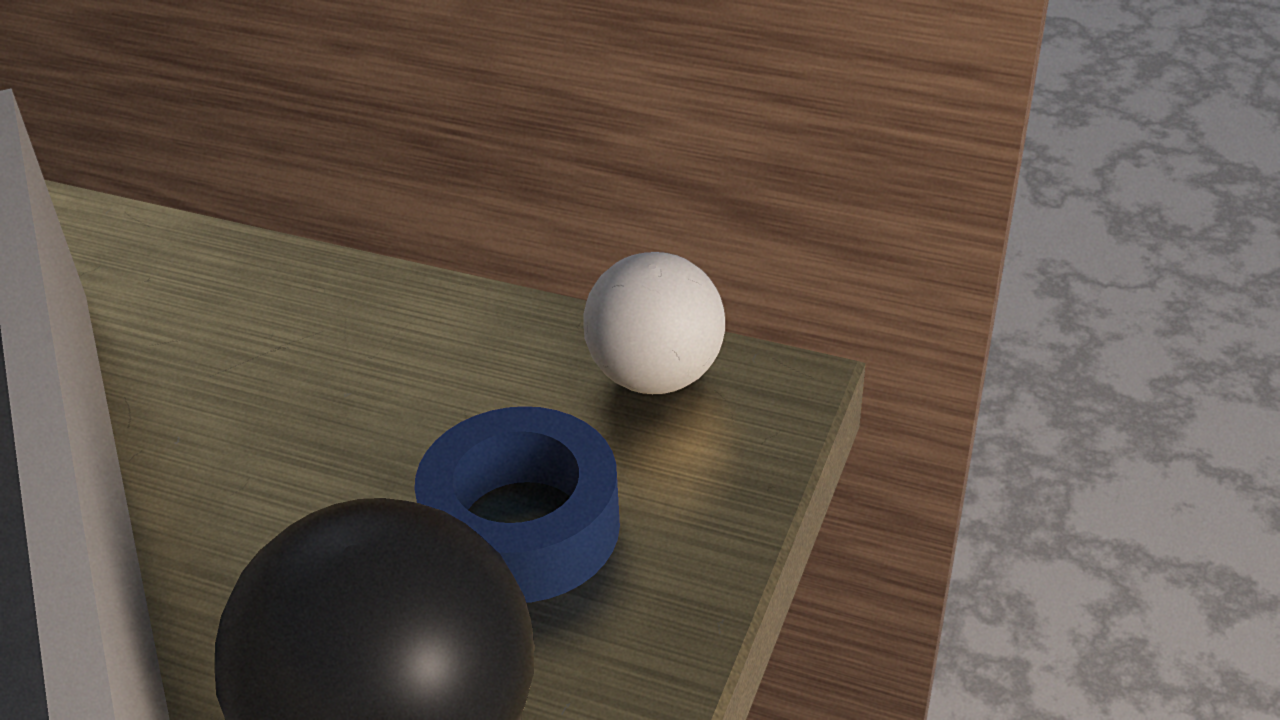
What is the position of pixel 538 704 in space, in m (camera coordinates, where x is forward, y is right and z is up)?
(0.343, -0.024, -0.080)

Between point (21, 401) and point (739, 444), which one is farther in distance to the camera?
point (739, 444)

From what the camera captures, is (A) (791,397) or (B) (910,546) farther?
(B) (910,546)

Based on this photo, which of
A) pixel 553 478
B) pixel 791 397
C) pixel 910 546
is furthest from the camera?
pixel 910 546

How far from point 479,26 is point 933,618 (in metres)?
0.445

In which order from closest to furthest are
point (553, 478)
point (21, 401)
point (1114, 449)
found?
point (21, 401) → point (553, 478) → point (1114, 449)

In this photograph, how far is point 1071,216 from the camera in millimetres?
1549

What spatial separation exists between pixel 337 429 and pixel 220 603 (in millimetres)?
65

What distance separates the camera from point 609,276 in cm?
40.4

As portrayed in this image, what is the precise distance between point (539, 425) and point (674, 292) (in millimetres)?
51

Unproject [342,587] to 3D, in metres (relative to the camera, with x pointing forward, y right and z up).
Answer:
(0.286, -0.058, -0.044)

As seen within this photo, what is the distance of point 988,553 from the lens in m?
1.207

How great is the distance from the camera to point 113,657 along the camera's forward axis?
0.902 ft

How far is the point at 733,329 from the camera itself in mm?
806

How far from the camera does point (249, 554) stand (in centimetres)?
38.0

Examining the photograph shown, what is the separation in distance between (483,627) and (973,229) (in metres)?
0.471

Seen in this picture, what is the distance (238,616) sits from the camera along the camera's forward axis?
0.964 feet

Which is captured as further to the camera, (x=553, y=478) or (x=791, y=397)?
(x=791, y=397)

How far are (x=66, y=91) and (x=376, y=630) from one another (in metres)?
0.698

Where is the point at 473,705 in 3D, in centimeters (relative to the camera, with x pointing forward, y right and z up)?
(29.0, -3.3, -6.8)

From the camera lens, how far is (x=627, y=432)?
1.344 feet

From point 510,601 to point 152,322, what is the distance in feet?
0.661

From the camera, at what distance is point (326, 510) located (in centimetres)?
30.8
